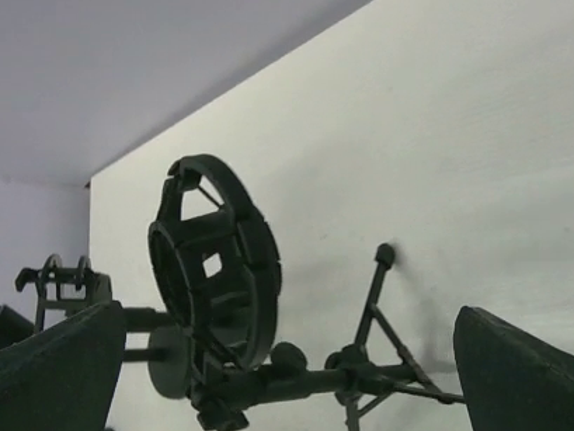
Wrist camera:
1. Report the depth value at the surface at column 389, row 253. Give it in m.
around 0.445 meters
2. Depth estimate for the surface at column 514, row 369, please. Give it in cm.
around 10.6 centimeters
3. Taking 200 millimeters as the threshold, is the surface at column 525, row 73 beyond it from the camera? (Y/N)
Y
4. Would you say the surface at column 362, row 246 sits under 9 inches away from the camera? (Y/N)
N
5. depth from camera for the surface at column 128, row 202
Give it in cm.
around 85.7 centimeters
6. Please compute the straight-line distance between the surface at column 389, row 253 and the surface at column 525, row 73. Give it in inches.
around 6.5 inches
